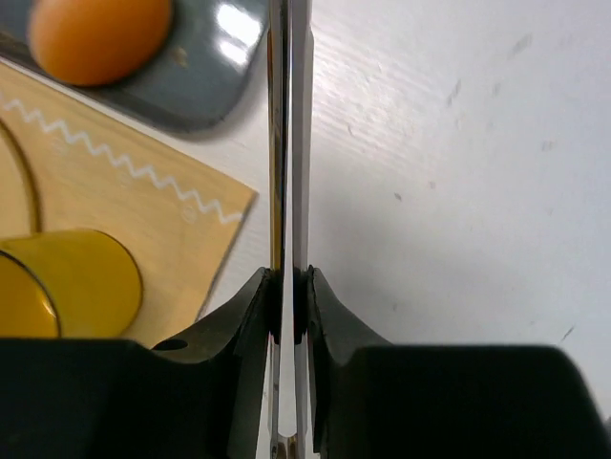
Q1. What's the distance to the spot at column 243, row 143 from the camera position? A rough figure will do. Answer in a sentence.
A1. The depth of the spot at column 243, row 143 is 24 centimeters.

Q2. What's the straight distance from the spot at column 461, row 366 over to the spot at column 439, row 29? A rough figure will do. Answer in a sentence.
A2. The spot at column 439, row 29 lies at a distance from the spot at column 461, row 366 of about 23 centimeters.

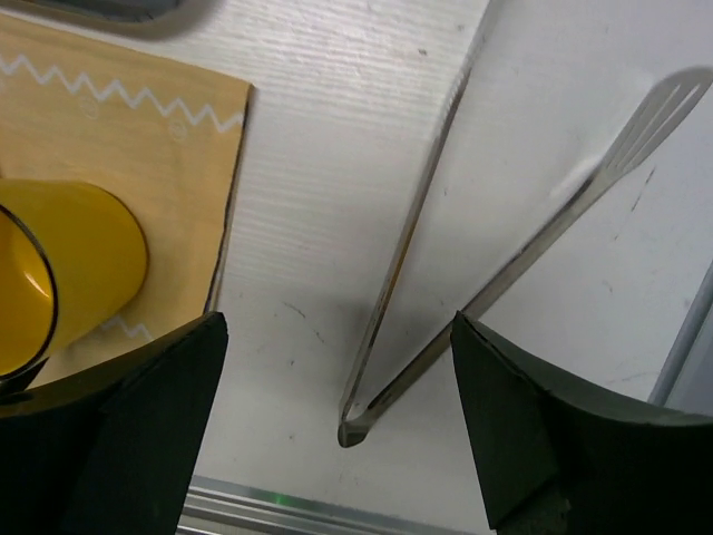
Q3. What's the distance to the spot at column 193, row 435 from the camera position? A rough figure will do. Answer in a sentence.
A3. The depth of the spot at column 193, row 435 is 12 centimeters.

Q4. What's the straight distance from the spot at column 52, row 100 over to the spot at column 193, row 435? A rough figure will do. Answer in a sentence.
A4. The spot at column 193, row 435 lies at a distance from the spot at column 52, row 100 of about 22 centimeters.

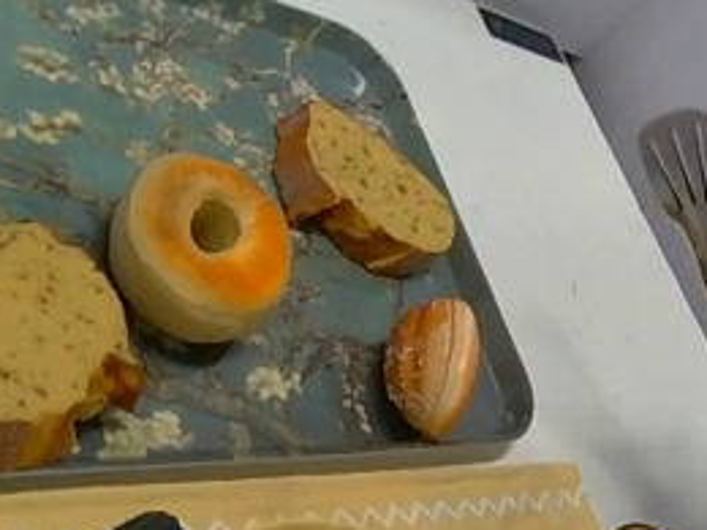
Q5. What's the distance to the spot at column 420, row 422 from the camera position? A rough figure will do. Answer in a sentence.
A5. The depth of the spot at column 420, row 422 is 55 centimeters.

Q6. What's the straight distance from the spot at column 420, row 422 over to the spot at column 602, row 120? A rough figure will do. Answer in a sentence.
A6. The spot at column 602, row 120 lies at a distance from the spot at column 420, row 422 of about 58 centimeters.

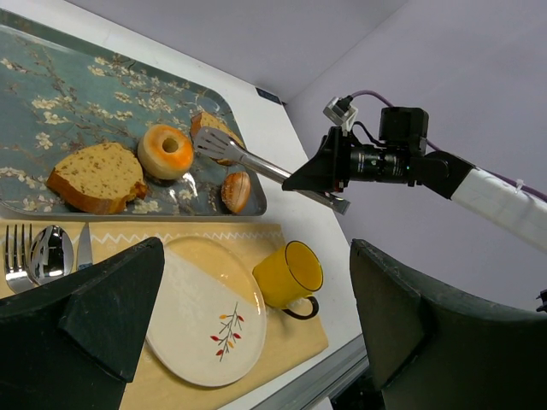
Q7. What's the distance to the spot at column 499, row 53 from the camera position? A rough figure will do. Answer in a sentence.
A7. The depth of the spot at column 499, row 53 is 73 centimeters.

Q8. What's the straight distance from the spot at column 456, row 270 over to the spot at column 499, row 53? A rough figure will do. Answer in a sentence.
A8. The spot at column 499, row 53 lies at a distance from the spot at column 456, row 270 of about 49 centimeters.

